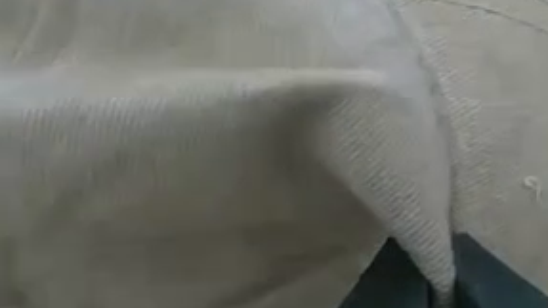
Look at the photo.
Pixel (359, 291) has a depth from the camera of 8.0 cm.
Pixel (279, 255) sits 11.7 cm from the camera.
Measured from the camera, pixel (436, 238) is 8.8 cm away.
